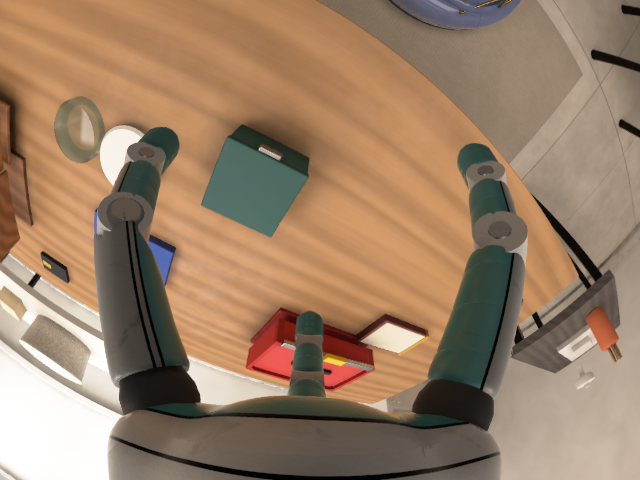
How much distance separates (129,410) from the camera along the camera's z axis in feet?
0.123

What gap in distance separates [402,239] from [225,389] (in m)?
2.389

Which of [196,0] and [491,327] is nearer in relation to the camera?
[491,327]

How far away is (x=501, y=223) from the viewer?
0.068m

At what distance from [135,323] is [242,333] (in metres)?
0.556

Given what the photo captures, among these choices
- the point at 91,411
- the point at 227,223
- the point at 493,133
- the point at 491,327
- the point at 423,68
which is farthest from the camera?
the point at 91,411

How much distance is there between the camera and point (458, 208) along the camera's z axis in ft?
1.154

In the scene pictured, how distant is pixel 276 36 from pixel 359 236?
0.911ft

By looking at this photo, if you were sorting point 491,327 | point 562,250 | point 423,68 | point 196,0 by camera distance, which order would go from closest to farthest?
point 491,327 → point 196,0 → point 562,250 → point 423,68

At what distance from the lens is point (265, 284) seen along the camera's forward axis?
1.482 ft

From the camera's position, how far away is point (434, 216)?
361mm

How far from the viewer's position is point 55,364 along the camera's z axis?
737mm

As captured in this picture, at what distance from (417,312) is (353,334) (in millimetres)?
139

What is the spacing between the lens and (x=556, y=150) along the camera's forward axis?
0.999 meters

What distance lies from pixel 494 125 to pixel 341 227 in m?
1.058

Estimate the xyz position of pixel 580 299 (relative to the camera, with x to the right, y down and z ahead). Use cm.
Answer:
(94.9, 21.7, 66.3)

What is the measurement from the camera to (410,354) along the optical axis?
616 millimetres

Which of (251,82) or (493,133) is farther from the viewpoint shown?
(493,133)

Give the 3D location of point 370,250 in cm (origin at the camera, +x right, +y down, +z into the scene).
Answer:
(7.5, 1.6, 40.2)

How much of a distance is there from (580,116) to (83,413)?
3695 millimetres

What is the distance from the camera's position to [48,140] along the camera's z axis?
26.7cm

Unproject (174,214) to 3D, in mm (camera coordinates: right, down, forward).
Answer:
(-213, -37, 363)

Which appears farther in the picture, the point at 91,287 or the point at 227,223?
the point at 91,287
